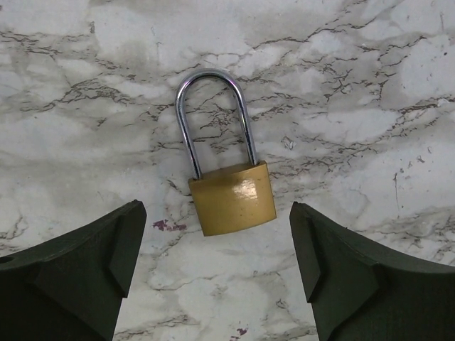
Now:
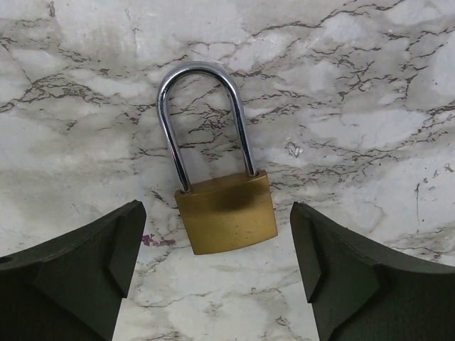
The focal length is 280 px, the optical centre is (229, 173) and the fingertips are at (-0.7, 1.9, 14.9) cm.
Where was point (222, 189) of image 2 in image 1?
[228, 177]
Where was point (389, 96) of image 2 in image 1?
[367, 97]
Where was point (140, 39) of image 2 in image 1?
[162, 51]
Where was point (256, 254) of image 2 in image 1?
[258, 239]
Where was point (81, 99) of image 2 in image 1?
[111, 100]
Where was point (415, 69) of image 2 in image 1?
[386, 76]
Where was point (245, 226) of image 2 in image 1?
[248, 208]
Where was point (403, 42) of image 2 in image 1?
[375, 53]
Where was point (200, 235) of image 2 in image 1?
[209, 218]
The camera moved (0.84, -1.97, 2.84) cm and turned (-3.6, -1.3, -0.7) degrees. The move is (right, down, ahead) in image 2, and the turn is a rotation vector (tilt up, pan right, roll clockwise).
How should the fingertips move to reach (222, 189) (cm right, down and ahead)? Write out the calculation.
In image 1: (228, 177)
Lens distortion: small
Corrected for the turn = (228, 177) rotated by (3.6, 1.3, 0.7) degrees = (234, 159)
Shift in y = 159 − 189 = -30 px
Pixels from centre = 159 − 173 = -14 px
Depth = (focal length × move down − pixels from centre × move ahead) / shift = (280 × (-1.97) − (-14) × 2.84) / (-30) = (-551.6 − (-39.76)) / (-30) = -511.84 / (-30) = 17.1 cm
Right of the camera = (x − centre x) × depth / focal length = (222 − 229) × 17.1 / 280 = -0.4 cm
Down from the camera = (y − centre y) × depth / focal length = (189 − 173) × 17.1 / 280 = 1.0 cm
From the fingertips = (right, down, depth) − fingertips = (-0.4, 1.0, 17.1) − (-0.7, 1.9, 14.9) = (0.3, -0.9, 2.2) cm
If I closed now, would that point be between the fingertips? no
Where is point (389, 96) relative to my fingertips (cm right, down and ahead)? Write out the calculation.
In image 1: (367, 97)
Lens distortion: small
Corrected for the turn = (367, 97) rotated by (3.6, 1.3, 0.7) degrees = (379, 79)
Shift in y = 79 − 96 = -17 px
Pixels from centre = 79 − 173 = -94 px
Depth = (focal length × move down − pixels from centre × move ahead) / shift = (280 × (-1.97) − (-94) × 2.84) / (-17) = (-551.6 − (-266.96)) / (-17) = -284.64 / (-17) = 16.7 cm
Right of the camera = (x − centre x) × depth / focal length = (389 − 229) × 16.7 / 280 = 9.5 cm
Down from the camera = (y − centre y) × depth / focal length = (96 − 173) × 16.7 / 280 = -4.6 cm
From the fingertips = (right, down, depth) − fingertips = (9.5, -4.6, 16.7) − (-0.7, 1.9, 14.9) = (10.2, -6.5, 1.8) cm
If I closed now, would that point be between the fingertips? no
